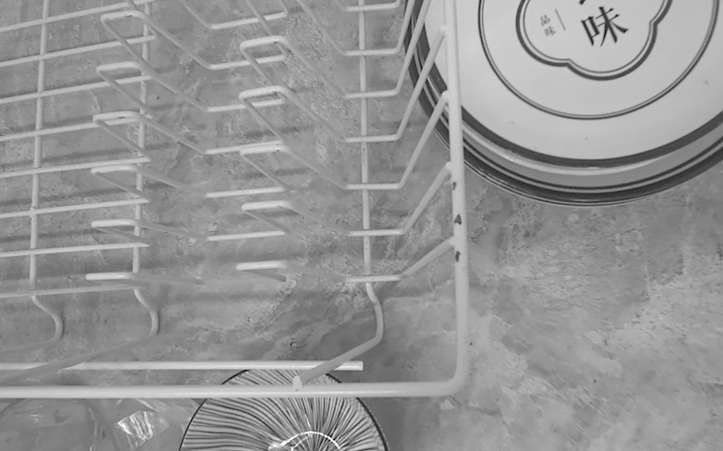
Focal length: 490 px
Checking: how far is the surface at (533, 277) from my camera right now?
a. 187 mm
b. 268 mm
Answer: b
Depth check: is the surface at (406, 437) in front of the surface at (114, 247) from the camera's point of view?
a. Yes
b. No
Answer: a
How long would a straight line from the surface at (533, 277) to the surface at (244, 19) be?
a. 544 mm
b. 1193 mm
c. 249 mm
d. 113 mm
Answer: c
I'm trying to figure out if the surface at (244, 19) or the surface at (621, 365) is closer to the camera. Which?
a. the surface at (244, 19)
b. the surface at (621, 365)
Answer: b
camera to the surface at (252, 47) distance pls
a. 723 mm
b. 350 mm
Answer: b
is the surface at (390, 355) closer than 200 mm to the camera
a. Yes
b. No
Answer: b
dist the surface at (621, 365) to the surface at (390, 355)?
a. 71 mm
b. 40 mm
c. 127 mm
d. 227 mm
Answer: c
